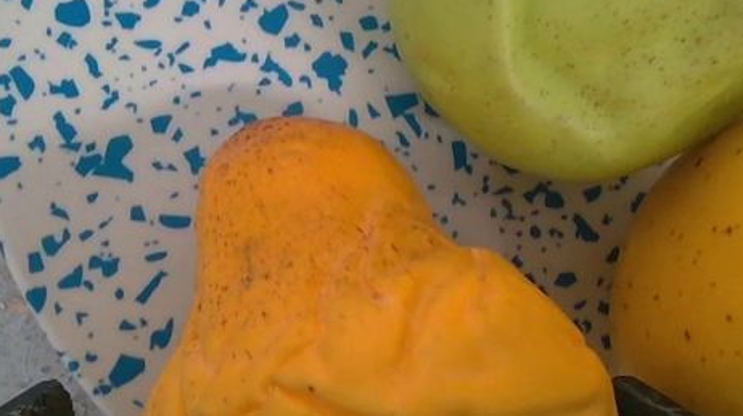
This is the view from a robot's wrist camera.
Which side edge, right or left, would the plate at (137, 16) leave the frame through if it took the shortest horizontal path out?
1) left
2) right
1
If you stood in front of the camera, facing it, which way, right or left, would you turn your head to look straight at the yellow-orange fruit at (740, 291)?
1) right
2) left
2
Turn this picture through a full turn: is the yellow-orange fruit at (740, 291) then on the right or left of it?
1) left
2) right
2
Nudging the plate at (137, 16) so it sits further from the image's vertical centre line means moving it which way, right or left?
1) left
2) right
1
